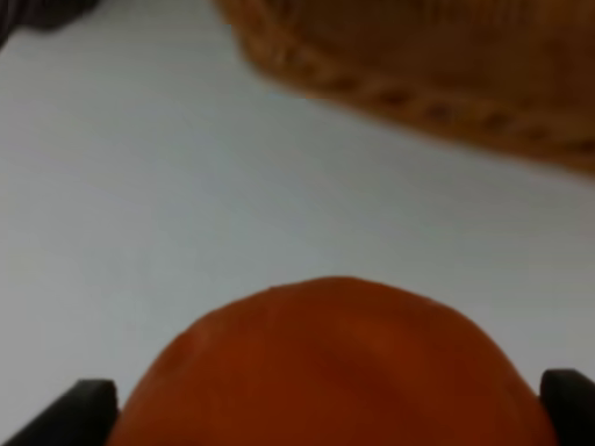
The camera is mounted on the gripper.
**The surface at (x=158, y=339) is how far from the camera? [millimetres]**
277 millimetres

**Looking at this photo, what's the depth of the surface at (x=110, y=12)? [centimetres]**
27 centimetres

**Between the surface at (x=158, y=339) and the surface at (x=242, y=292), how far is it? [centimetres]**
4 centimetres

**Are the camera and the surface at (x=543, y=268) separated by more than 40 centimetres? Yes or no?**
No

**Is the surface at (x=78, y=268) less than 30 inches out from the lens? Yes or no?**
Yes

